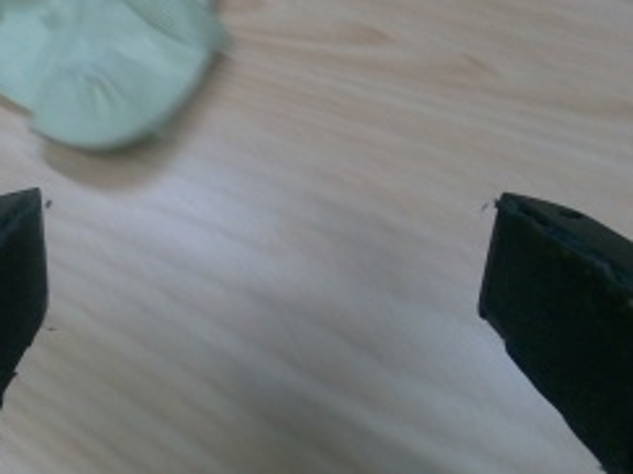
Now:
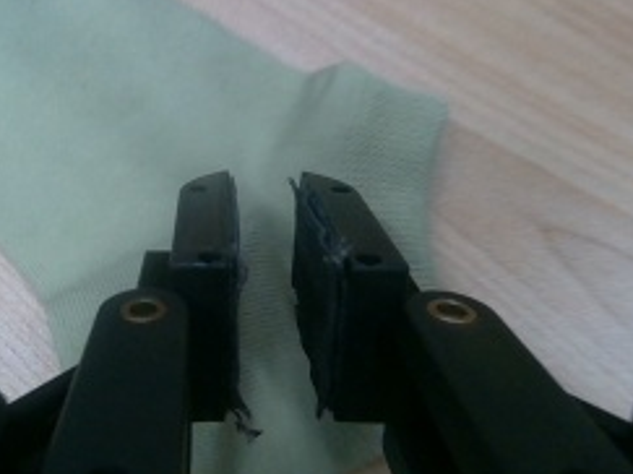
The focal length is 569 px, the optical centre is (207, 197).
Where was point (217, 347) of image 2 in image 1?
on the gripper
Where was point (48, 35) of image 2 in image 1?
out of view
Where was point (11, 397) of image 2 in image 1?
out of view
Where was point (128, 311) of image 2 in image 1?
on the gripper
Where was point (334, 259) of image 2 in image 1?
on the gripper
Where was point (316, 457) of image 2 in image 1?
out of view
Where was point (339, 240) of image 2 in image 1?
on the gripper
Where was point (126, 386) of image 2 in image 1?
on the gripper
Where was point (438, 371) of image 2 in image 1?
on the gripper
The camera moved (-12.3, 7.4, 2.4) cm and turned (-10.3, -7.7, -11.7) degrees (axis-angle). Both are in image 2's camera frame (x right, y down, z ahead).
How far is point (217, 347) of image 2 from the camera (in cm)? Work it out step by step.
Match in image 1: it moves with the camera, so can't triangulate
Estimated depth ~ 7.6 cm
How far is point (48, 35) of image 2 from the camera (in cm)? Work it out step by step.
Match in image 1: out of view, so can't triangulate
Estimated depth ~ 12.7 cm
